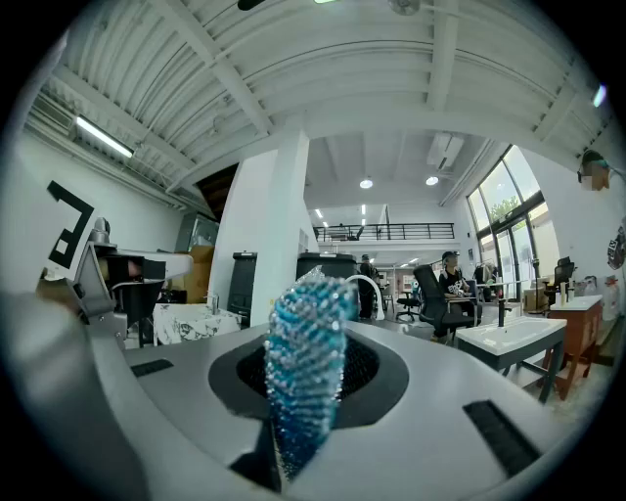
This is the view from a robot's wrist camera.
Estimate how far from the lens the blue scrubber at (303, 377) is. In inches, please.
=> 2.3 inches
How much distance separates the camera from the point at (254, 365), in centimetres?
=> 6.3 centimetres
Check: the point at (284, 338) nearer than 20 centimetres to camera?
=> yes
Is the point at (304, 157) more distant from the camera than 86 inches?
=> no
